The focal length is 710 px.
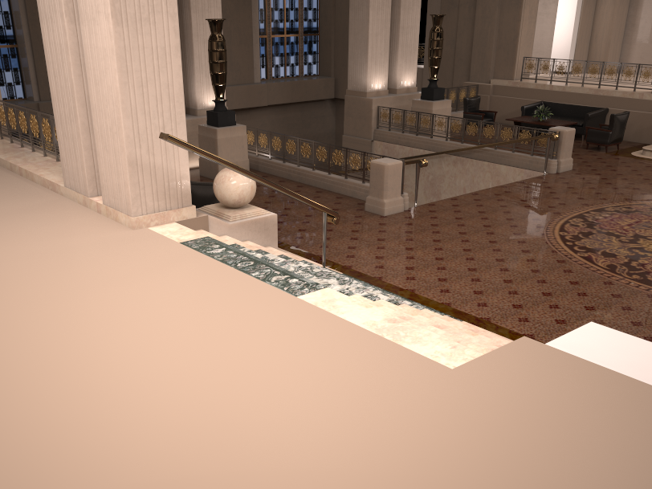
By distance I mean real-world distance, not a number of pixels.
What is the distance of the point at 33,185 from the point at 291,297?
5.07 metres

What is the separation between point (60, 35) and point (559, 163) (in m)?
10.0

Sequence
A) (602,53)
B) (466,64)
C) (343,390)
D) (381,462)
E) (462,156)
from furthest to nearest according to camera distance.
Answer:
1. (602,53)
2. (466,64)
3. (462,156)
4. (343,390)
5. (381,462)

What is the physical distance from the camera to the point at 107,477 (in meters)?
3.30

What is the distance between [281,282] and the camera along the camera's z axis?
5.84 m

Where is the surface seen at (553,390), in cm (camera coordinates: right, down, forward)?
(135, 87, 417)

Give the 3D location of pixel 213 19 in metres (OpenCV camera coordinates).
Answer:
(-1.99, -3.92, 13.04)

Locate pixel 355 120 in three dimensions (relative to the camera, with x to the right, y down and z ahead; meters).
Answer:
(0.72, -3.03, 18.16)

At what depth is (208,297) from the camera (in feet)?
18.1

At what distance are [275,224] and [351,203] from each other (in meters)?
3.83

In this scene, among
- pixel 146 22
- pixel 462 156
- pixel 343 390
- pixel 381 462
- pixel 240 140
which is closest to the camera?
pixel 381 462

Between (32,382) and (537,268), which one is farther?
(537,268)

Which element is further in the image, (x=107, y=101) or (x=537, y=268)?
(x=537, y=268)

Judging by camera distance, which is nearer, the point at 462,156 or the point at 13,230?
the point at 13,230

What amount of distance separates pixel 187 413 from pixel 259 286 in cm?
199

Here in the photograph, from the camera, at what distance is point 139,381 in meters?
4.22

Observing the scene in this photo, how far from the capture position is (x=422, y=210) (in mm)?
11681

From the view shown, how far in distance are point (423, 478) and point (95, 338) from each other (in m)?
2.57

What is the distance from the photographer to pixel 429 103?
17145 millimetres

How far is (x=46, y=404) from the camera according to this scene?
3944mm

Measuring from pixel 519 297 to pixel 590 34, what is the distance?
17.9 m

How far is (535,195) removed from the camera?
12.7 meters

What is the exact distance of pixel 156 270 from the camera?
6.08 meters
